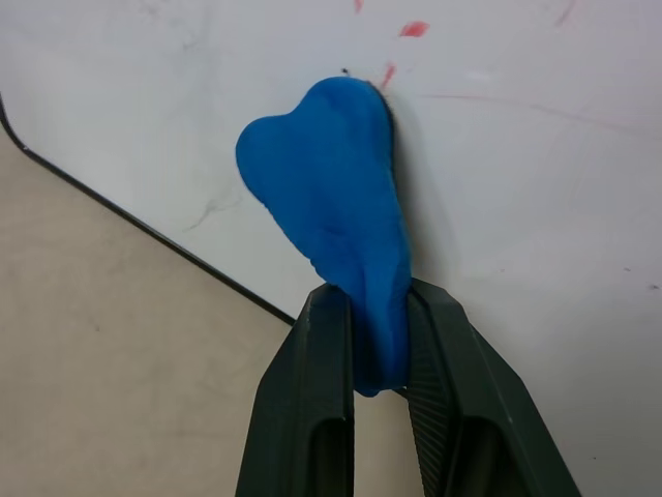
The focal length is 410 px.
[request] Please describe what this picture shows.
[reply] A dark two-fingered gripper holds a soft-looking blue object over a white, dark-edged surface with red marks, beside a beige area.
[request] Camera distance of the spot at pixel (480, 121)?
[reply] 8.9 cm from the camera.
[request] Is the spot at pixel (282, 25) less than 5.5 cm out from the lens? Answer yes or no.
[reply] No
[request] what is distance of the spot at pixel (483, 112) to the camera
[reply] Around 8.8 cm.
[request] What's the range from the camera to the point seen at (413, 30)?
[reply] The camera is 8.9 cm from the point seen at (413, 30).
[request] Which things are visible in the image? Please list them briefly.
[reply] Gripper fingers, blue object, white board-like surface, beige surface
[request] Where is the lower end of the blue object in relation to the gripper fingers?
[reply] The lower end of the blue object is between the two gripper fingers.
